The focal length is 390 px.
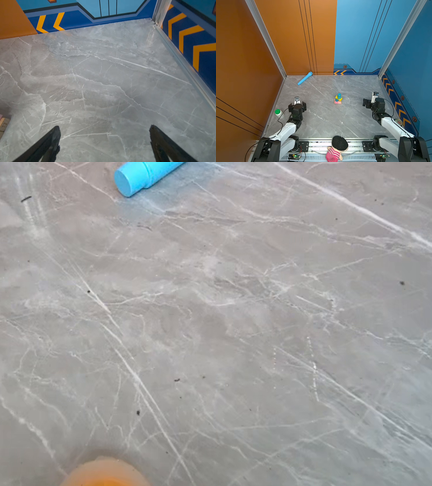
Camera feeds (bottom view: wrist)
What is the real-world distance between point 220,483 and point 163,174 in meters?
0.257

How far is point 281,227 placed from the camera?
1.060ft

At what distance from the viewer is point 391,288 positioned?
0.941 feet

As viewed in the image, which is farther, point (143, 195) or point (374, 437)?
point (143, 195)

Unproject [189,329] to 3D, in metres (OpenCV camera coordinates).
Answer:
(-0.019, 0.003, 0.260)

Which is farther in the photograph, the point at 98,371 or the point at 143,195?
the point at 143,195

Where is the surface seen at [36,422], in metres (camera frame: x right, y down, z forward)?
(-0.104, 0.055, 0.211)

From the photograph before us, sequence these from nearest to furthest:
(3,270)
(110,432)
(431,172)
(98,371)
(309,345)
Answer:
(110,432) < (98,371) < (309,345) < (3,270) < (431,172)

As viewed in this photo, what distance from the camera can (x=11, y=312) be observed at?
0.262 meters

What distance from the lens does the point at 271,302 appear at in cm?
27.6

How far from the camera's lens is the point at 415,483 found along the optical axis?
21.2 centimetres

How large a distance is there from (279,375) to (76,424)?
118 millimetres

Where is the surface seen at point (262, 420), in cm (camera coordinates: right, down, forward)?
(2.1, 4.7, 22.4)

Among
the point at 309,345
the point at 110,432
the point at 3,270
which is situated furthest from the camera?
the point at 3,270

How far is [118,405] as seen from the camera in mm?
223

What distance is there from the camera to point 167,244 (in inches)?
12.25

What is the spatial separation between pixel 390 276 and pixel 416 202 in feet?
0.257

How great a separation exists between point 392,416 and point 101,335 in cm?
16.3

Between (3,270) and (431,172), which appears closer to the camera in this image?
(3,270)

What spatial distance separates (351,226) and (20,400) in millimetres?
258

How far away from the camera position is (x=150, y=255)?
303 millimetres

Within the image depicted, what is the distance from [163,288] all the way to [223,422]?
0.103m

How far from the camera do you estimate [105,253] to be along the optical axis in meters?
0.304
